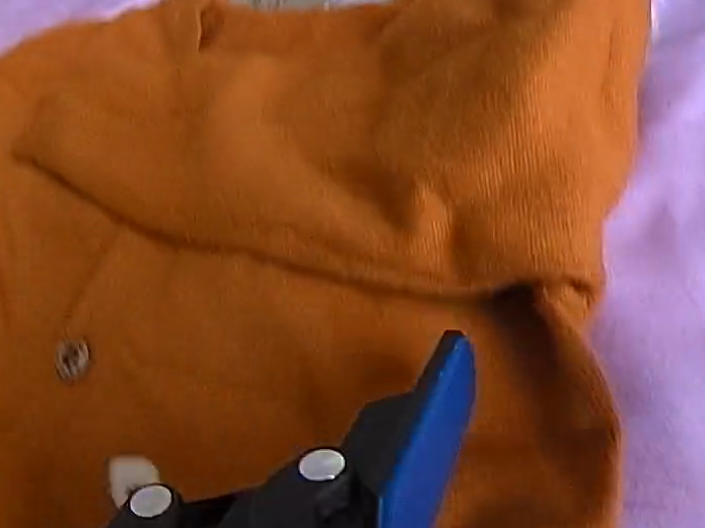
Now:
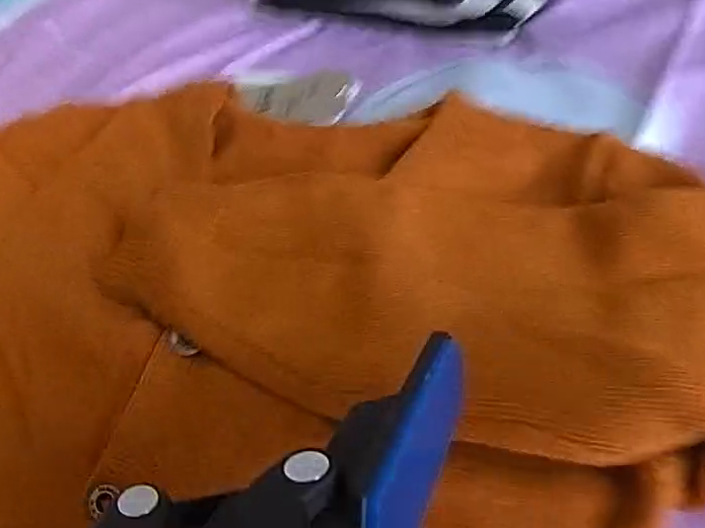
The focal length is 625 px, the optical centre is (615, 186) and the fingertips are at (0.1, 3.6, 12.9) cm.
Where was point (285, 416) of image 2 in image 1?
[260, 270]
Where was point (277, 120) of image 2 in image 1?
[265, 11]
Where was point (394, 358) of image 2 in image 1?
[370, 207]
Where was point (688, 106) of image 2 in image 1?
out of view
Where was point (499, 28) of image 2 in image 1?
out of view
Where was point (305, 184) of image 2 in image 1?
[290, 63]
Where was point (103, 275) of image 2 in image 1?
[92, 160]
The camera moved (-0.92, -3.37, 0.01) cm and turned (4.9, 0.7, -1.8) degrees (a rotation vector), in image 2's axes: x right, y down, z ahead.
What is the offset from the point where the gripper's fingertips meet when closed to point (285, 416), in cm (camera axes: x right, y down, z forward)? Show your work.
Match in image 1: (260, 270)
Lens distortion: too large to triangulate
Depth by eye ≈ 14.5 cm
Right of the camera ≈ -9.0 cm
Down from the camera ≈ 6.3 cm
From the fingertips = (right, down, depth) − fingertips = (-9.0, 6.3, 14.5) − (0.1, 3.6, 12.9) = (-9.1, 2.7, 1.6) cm
If I closed now, would that point be between the fingertips? no
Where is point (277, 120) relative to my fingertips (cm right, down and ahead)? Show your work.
Match in image 1: (265, 11)
Lens distortion: too large to triangulate
Depth by eye ≈ 24.7 cm
Right of the camera ≈ -15.0 cm
Down from the camera ≈ -3.0 cm
From the fingertips = (right, down, depth) − fingertips = (-15.0, -3.0, 24.7) − (0.1, 3.6, 12.9) = (-15.1, -6.6, 11.8) cm
If I closed now, would that point be between the fingertips? no
